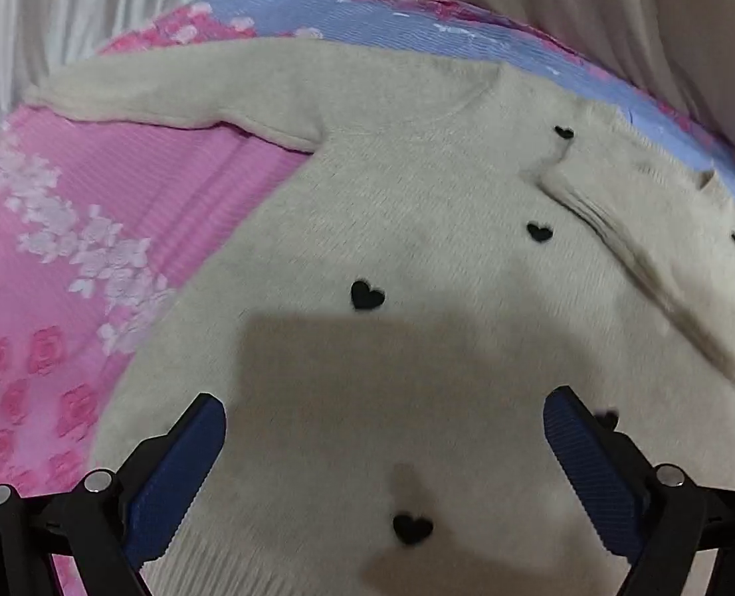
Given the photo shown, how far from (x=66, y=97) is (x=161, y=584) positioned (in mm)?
451

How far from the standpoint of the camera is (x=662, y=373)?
21.6 cm

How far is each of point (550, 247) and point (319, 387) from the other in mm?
174

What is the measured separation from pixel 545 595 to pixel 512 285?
0.599ft

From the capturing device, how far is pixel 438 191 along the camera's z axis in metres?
0.267

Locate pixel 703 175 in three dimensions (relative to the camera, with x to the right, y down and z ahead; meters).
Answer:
(0.361, -0.127, 0.316)

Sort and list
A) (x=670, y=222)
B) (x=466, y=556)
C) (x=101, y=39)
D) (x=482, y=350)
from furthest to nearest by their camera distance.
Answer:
1. (x=101, y=39)
2. (x=670, y=222)
3. (x=482, y=350)
4. (x=466, y=556)

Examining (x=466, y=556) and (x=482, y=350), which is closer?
(x=466, y=556)

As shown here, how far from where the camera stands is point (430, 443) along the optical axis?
19.2cm

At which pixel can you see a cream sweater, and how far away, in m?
(436, 257), 0.242 m

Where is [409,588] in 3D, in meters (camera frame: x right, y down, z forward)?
(0.018, 0.138, 0.158)

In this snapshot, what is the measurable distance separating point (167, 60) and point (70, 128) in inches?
5.03

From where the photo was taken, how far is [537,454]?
0.192 metres

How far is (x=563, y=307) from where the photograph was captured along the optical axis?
234mm

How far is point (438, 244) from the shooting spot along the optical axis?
0.806 feet

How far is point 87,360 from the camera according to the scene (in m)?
0.202

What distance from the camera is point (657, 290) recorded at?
246 mm

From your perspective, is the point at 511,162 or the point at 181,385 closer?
the point at 181,385
